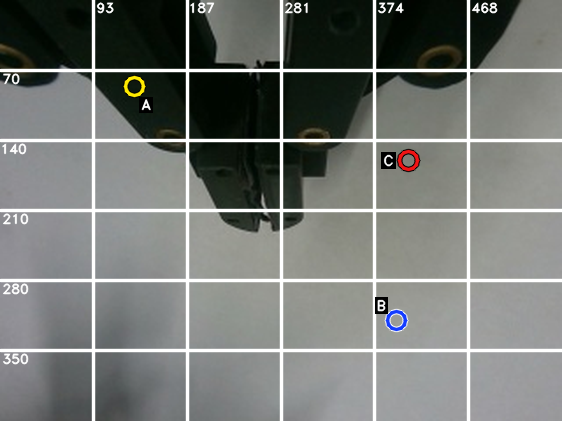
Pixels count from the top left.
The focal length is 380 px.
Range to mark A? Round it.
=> 6 centimeters
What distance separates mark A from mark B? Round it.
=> 13 centimeters
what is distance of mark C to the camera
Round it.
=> 12 centimeters
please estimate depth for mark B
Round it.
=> 16 centimeters
